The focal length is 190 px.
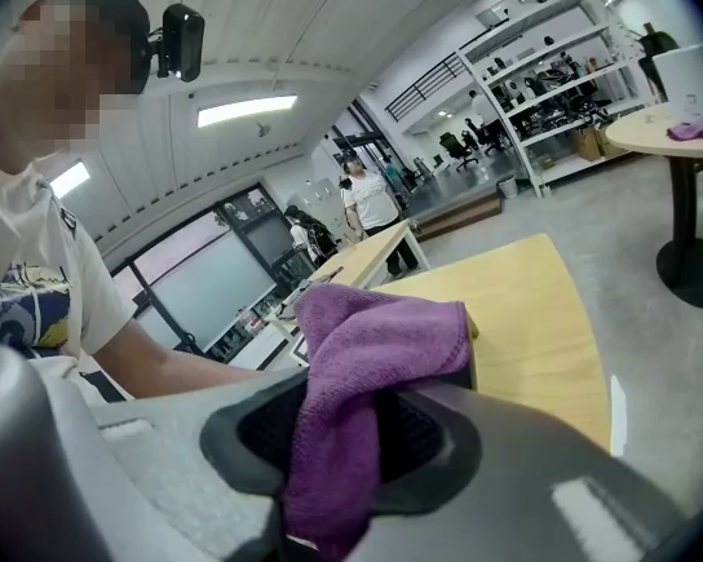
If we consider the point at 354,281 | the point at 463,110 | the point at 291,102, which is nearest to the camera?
the point at 354,281

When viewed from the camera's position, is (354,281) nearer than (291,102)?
Yes

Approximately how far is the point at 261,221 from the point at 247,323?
1.795 meters

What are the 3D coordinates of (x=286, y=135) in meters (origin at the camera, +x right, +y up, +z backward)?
(-1.131, 2.591, -2.855)

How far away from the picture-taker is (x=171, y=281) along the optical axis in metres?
2.213

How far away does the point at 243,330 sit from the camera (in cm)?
277.1

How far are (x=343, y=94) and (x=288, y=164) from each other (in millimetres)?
1643

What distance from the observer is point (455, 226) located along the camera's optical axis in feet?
8.398

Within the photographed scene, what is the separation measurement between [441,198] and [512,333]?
368.8 cm

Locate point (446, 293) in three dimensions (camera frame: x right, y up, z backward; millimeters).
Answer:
(236, -33, -462)

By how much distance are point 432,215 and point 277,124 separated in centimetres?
283.4

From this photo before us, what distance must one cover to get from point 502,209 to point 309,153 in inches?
145.87

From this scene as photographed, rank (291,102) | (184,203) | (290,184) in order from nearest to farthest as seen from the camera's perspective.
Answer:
(291,102)
(184,203)
(290,184)

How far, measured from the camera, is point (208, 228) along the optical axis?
2.653 m

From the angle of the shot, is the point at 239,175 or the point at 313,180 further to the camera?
the point at 313,180

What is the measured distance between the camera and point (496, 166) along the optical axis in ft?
9.236

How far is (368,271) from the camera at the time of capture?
100.4 cm

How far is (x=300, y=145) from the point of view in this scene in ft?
11.510

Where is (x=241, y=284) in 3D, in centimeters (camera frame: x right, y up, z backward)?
(-176.9, -6.9, -286.2)

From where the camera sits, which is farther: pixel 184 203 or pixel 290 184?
pixel 290 184

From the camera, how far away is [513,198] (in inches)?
82.43

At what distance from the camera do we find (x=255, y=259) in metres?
3.063

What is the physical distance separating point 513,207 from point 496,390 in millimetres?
2698
